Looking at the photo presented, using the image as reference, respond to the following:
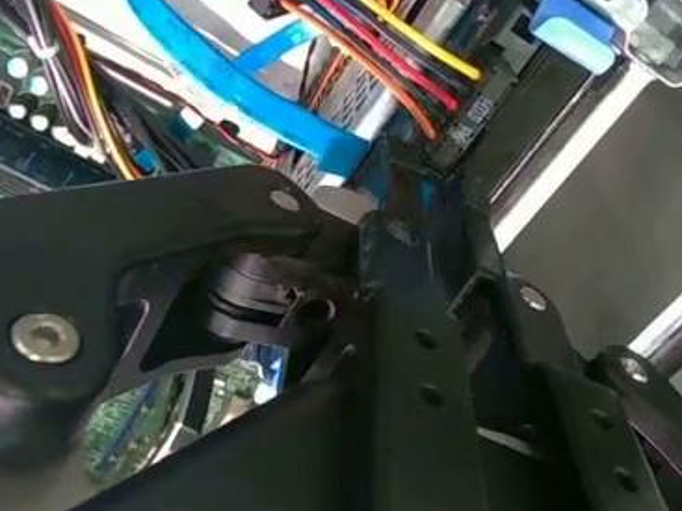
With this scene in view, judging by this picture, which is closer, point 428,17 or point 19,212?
point 19,212

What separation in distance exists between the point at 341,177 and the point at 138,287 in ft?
0.25

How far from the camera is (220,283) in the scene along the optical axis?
10.4 cm

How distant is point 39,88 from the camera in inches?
11.34

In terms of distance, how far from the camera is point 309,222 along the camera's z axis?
10.9cm

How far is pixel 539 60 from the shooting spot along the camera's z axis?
147 millimetres

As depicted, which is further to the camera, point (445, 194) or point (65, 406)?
point (445, 194)

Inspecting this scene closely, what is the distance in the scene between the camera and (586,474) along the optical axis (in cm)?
8.1

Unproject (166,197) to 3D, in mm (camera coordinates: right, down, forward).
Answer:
(-23, -8, 98)

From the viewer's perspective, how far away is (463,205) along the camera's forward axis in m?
0.14

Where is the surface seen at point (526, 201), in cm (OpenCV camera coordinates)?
(4.2, -1.2, 16.4)

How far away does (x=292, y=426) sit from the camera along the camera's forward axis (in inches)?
3.11

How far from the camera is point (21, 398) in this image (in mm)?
65

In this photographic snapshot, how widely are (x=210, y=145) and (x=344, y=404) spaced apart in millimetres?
196

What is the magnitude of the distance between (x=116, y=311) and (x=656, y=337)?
0.13 m

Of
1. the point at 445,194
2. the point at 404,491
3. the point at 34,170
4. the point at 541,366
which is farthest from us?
the point at 34,170

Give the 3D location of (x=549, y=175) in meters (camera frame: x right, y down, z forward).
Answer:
(0.046, -0.018, 0.160)

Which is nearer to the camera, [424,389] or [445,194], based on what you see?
[424,389]

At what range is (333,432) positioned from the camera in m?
0.08

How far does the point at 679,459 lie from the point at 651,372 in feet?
0.06

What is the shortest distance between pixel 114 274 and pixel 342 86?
0.13 m

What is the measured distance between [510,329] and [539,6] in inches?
2.50

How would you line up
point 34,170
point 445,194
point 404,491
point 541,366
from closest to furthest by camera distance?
point 404,491, point 541,366, point 445,194, point 34,170
